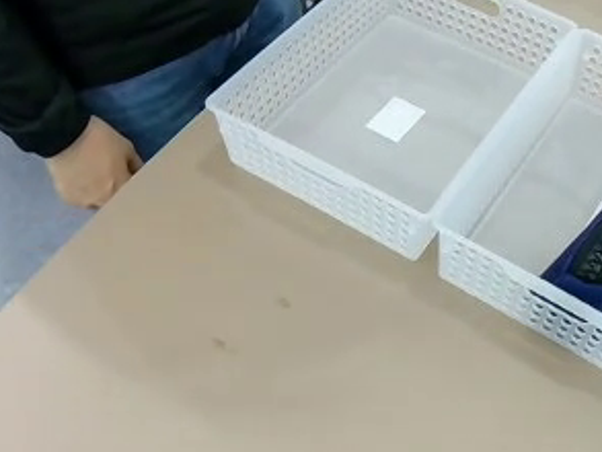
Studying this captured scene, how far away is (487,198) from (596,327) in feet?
0.538

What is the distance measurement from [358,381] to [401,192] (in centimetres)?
17.8

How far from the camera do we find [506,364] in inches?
20.91

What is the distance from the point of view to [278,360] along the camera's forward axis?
54.2 cm

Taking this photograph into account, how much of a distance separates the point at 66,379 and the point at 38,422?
0.040 metres

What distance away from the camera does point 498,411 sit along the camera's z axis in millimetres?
509

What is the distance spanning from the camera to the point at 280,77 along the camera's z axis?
0.658 metres

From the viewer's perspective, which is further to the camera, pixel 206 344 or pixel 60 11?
pixel 60 11

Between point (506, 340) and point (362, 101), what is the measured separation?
27.0 cm

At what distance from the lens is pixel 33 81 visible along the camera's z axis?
0.621m

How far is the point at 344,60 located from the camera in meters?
0.724

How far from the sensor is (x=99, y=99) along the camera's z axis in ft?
2.564

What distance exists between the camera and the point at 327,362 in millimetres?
539

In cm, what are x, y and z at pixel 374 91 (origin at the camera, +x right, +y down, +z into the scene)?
(6.9, -12.9, 69.9)

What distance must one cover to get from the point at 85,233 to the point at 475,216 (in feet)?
1.074

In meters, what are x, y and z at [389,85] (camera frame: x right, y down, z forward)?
(0.083, -0.136, 0.703)

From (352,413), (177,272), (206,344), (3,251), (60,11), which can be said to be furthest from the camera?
(3,251)

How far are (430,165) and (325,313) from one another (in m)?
0.172

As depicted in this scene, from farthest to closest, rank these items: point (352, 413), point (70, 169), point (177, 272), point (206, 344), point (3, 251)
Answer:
point (3, 251) → point (70, 169) → point (177, 272) → point (206, 344) → point (352, 413)

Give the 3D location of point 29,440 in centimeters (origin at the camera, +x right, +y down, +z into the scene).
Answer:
(-20.4, 15.3, 51.1)

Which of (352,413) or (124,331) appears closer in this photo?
(352,413)

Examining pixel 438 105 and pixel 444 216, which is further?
pixel 438 105

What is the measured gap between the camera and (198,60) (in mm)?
804
